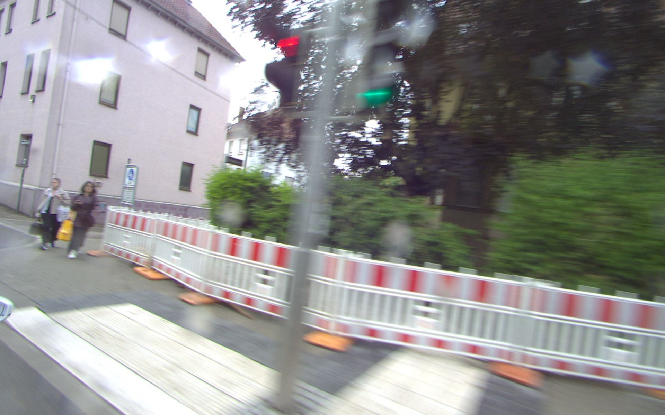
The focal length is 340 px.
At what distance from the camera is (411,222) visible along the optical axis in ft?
18.3

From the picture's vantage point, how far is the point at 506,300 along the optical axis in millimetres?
3893

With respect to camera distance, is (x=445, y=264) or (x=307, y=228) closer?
(x=307, y=228)

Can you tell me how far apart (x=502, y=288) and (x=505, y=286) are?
37 millimetres

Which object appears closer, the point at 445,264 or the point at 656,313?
the point at 656,313

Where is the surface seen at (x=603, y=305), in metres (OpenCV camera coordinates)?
(2.99, 0.94, 3.78)

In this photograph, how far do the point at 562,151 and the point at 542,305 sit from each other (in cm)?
414

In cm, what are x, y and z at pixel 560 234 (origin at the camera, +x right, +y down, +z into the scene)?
(291, 22, 439)

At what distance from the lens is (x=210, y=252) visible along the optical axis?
5.01 metres

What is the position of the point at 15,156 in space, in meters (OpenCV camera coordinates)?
(-14.46, -2.65, 15.51)

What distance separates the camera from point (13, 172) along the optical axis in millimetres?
15476

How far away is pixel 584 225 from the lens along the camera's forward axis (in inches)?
169

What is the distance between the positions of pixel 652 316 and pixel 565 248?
109 cm

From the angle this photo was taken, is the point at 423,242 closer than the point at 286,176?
Yes

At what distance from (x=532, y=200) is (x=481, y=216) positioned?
246 inches

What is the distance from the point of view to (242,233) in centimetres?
795

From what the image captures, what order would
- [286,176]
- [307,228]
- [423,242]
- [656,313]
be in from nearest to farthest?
[307,228], [656,313], [423,242], [286,176]

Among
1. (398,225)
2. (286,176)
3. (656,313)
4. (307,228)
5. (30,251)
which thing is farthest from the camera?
(286,176)

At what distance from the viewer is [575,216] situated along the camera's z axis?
4.38 metres

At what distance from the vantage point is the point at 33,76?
1518 centimetres

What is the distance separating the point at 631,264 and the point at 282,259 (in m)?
4.24

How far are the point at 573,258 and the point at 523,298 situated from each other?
110 cm

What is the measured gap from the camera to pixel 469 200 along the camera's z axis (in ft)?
35.9
